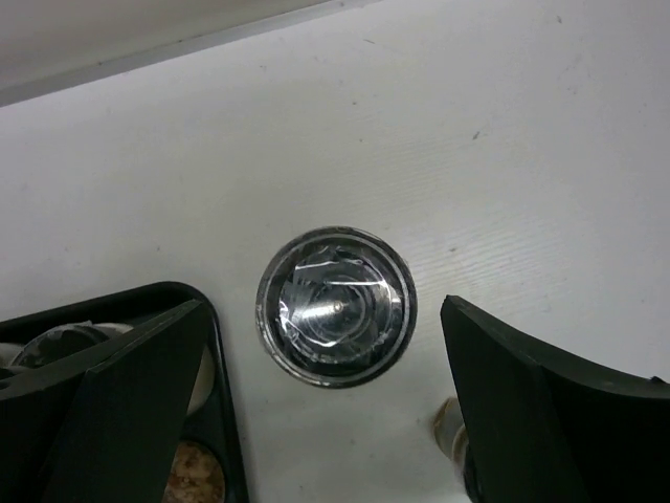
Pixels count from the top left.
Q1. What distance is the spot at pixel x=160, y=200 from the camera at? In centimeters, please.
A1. 32

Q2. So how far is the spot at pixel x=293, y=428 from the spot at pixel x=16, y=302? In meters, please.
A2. 0.23

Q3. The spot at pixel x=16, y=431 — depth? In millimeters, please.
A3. 62

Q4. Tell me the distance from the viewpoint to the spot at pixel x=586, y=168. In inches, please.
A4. 12

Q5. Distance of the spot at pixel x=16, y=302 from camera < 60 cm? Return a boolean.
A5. True

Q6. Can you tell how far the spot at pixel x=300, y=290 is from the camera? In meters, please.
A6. 0.16

